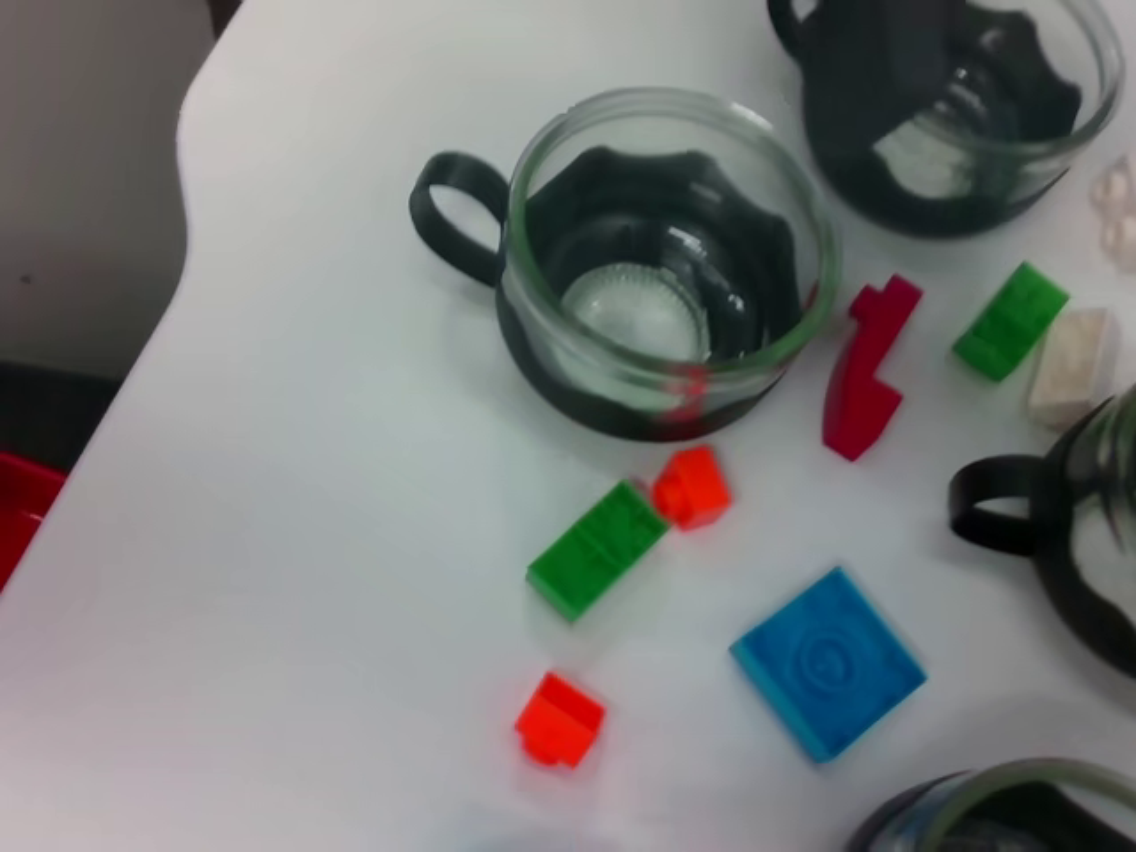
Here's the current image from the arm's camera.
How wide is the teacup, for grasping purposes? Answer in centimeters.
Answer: 8.0
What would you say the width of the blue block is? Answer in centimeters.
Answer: 3.4
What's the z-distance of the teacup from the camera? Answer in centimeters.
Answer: 28.3
